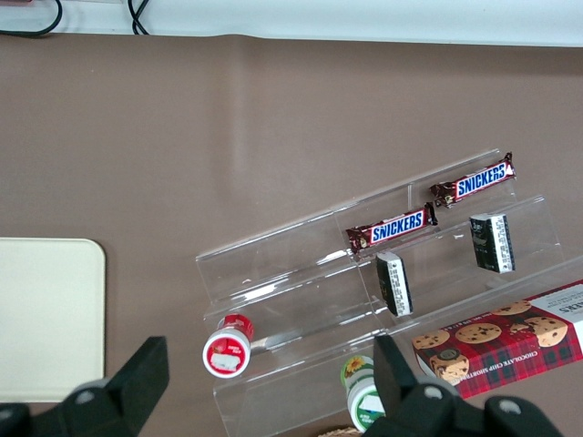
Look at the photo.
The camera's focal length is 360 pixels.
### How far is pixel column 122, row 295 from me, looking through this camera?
581 millimetres

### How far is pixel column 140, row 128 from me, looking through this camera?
574 millimetres

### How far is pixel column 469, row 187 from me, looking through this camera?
519 millimetres

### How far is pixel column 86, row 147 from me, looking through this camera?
571 millimetres

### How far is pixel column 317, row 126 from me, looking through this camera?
585 millimetres

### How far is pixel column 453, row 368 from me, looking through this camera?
378 millimetres

